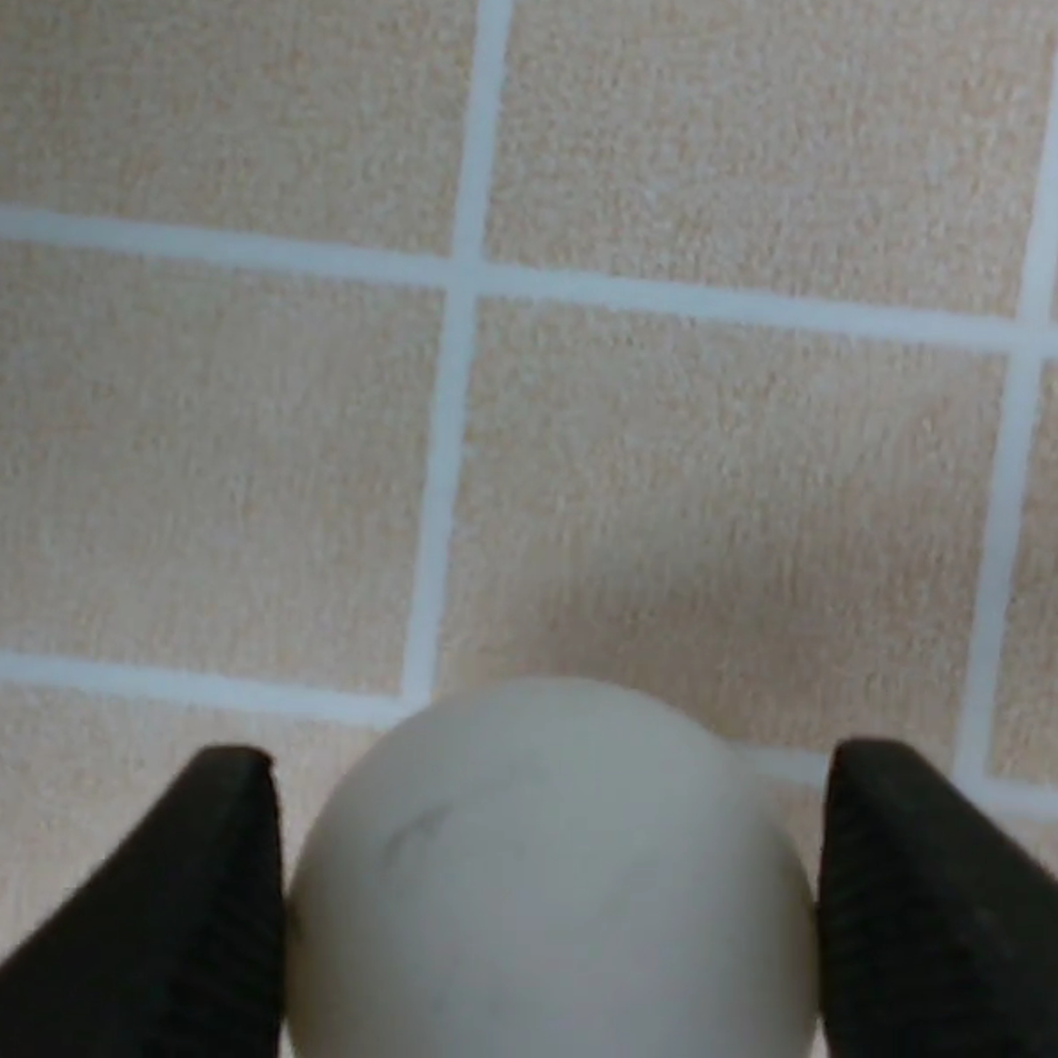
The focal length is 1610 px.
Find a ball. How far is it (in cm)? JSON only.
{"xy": [551, 904], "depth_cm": 10.2}
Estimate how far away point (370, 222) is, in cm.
13.6
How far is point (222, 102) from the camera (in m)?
0.137
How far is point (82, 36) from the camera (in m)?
0.137
